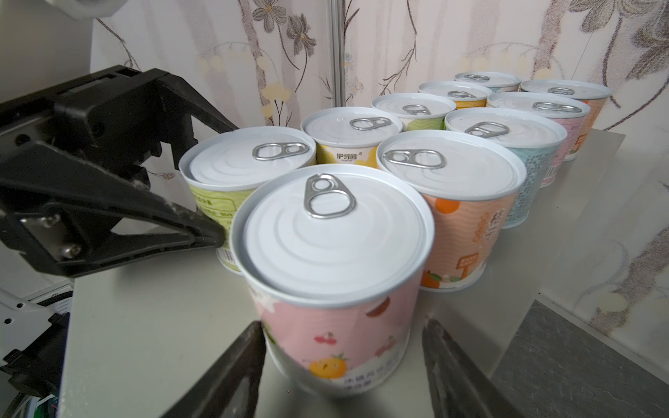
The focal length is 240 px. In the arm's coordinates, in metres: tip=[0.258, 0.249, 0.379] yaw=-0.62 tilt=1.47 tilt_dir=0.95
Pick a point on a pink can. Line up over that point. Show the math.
Pink can: at (333, 246)
Spot straight below the gripper: (340, 335)
Error right in the picture: about -0.001 m
Error up in the picture: about 0.009 m
Picture right, in the arm's axes = (cos(yaw), sin(yaw)) = (cos(-0.62), sin(-0.62)) = (0.814, -0.581)
Picture up, in the arm's axes = (-sin(yaw), cos(yaw)) = (0.581, 0.814)
Move = error right * picture right + error up * picture up = -0.001 * (0.814, -0.581) + 0.009 * (0.581, 0.814) = (0.004, 0.008) m
Target = tip + move = (0.258, 0.249) + (0.004, 0.008) = (0.262, 0.257) m
Distance to move = sqrt(0.004^2 + 0.008^2) = 0.009 m
Lined up before moving (within 0.02 m)? 0.009 < 0.02, so yes
